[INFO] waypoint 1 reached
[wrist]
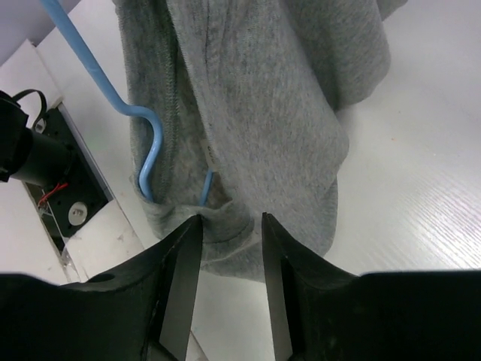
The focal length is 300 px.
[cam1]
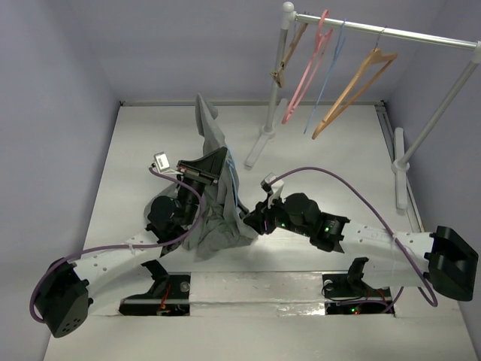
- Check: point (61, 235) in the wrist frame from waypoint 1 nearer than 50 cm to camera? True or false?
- true
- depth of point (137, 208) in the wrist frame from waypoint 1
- Its depth is about 34.1 cm.
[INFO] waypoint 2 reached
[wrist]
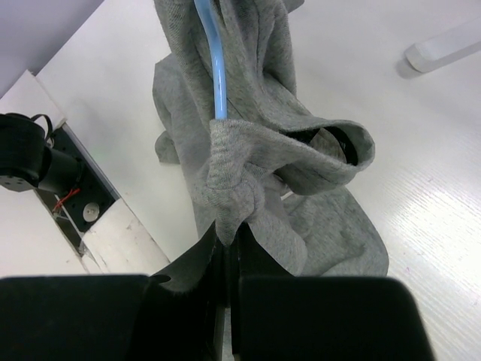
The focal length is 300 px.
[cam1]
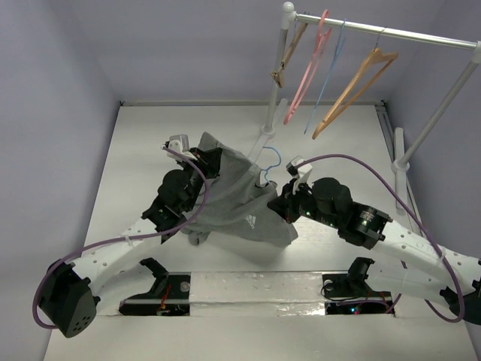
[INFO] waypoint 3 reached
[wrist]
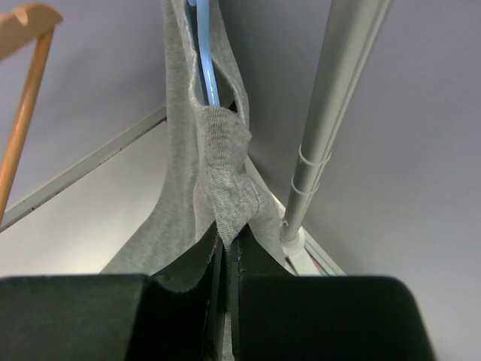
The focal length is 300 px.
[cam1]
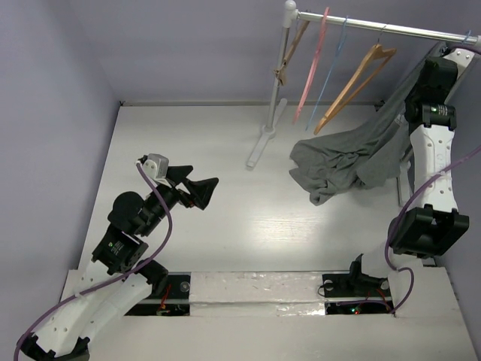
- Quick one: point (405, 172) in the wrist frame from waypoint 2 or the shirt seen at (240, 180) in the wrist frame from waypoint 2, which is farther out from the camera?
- The farther one is point (405, 172) in the wrist frame from waypoint 2.
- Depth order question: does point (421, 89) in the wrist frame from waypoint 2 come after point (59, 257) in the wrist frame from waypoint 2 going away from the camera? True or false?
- false
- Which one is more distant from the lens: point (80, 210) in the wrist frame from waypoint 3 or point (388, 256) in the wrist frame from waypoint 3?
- point (80, 210) in the wrist frame from waypoint 3
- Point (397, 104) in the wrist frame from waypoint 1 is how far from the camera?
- The camera is 27.3 cm from point (397, 104) in the wrist frame from waypoint 1.
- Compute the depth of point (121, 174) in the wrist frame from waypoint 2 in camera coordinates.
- 45.2 cm, roughly.
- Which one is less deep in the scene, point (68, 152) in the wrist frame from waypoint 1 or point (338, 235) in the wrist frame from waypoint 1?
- Point (338, 235) in the wrist frame from waypoint 1 is closer to the camera.
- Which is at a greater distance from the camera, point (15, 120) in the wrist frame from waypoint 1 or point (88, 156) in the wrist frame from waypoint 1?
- It would be point (88, 156) in the wrist frame from waypoint 1.
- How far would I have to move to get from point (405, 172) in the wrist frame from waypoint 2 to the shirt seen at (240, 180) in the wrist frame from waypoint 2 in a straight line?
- It comes to 29.0 cm.
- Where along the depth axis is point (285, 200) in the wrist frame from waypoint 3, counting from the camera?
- 50.5 cm or so.
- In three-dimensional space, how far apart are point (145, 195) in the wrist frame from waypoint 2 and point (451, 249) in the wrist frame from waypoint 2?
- 37.8 cm
